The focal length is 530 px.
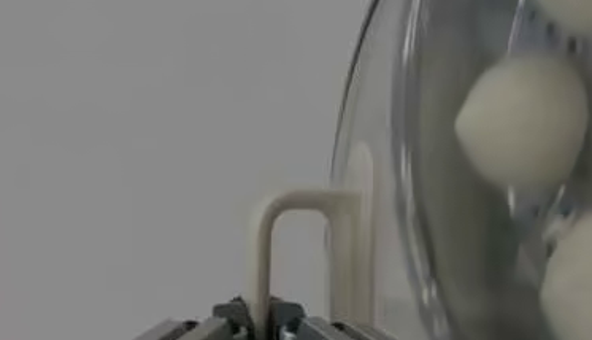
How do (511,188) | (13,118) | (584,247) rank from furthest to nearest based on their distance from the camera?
(13,118)
(511,188)
(584,247)

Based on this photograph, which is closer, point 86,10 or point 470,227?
point 470,227

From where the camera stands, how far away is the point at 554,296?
8.65 inches

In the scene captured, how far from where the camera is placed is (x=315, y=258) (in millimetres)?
537

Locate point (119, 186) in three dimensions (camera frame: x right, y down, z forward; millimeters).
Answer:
(-178, 17, 511)

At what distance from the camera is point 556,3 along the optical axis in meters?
0.242

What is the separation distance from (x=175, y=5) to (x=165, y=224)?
8.67 inches

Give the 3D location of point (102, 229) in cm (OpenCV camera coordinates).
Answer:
(-19.5, 6.0, 50.6)

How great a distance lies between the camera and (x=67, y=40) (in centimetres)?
48.9

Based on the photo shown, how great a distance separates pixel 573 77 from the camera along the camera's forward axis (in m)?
0.277

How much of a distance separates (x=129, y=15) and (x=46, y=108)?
12.4 centimetres

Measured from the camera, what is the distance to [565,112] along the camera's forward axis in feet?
0.887

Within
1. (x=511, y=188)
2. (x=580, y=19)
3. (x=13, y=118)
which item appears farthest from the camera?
(x=13, y=118)

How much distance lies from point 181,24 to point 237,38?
58 millimetres

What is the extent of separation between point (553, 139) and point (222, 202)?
1.071 ft

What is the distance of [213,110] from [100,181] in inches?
5.31

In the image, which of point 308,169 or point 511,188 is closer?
point 511,188

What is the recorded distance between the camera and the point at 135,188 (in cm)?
51.4

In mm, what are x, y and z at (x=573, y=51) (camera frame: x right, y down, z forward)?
(140, -60, 285)

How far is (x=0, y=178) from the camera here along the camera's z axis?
479mm

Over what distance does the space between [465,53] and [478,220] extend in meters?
0.097

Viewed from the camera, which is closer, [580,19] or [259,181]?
[580,19]

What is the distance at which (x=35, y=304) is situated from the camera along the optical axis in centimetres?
49.0
